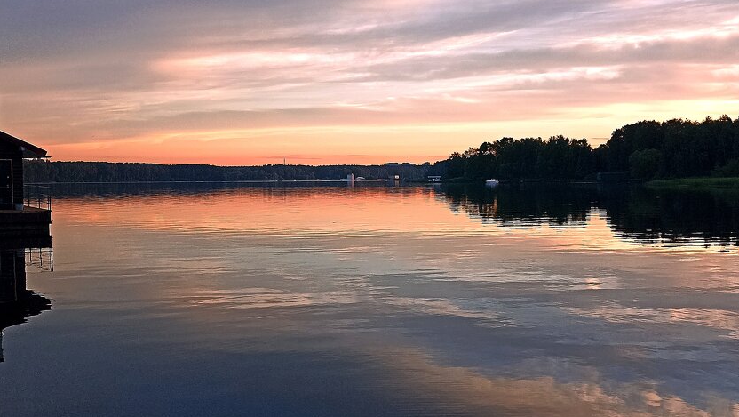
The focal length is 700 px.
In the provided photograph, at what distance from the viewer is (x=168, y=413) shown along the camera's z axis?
10.2 metres

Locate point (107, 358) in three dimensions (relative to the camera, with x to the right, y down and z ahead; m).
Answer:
(-4.95, 2.84, 13.28)

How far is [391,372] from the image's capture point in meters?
12.1

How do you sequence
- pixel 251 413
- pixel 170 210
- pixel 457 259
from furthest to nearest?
pixel 170 210, pixel 457 259, pixel 251 413

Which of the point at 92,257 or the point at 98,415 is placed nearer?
the point at 98,415

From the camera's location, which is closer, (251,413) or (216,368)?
(251,413)

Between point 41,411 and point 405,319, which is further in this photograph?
point 405,319

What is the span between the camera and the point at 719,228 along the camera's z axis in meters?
41.2

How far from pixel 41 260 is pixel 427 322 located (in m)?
18.9

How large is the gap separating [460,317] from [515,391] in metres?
5.92

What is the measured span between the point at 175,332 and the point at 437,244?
20984 millimetres

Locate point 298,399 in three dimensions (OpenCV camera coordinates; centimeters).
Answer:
(-108, 292, 1066)

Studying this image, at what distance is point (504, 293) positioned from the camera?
20197 mm

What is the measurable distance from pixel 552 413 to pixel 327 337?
611 centimetres

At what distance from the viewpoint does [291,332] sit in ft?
50.5

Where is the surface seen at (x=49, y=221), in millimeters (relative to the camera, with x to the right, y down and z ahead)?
(-17121, 726, 37829)

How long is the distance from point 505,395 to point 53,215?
6252 cm

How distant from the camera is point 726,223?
4519 centimetres

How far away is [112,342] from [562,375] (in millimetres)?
9067

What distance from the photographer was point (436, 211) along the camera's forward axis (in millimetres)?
67774

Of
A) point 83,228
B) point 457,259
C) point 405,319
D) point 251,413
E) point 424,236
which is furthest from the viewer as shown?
point 83,228

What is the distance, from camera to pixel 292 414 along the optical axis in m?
9.98

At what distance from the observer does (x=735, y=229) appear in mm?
40341
